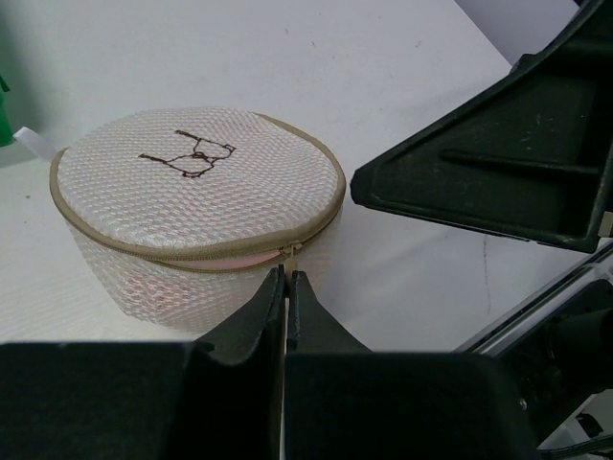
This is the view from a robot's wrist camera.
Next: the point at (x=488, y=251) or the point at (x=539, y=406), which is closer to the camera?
the point at (x=539, y=406)
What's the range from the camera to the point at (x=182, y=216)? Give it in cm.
17.3 cm
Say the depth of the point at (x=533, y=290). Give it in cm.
37.9 cm
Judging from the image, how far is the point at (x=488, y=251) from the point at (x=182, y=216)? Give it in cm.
32.6 cm
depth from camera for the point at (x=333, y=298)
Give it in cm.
32.8 cm
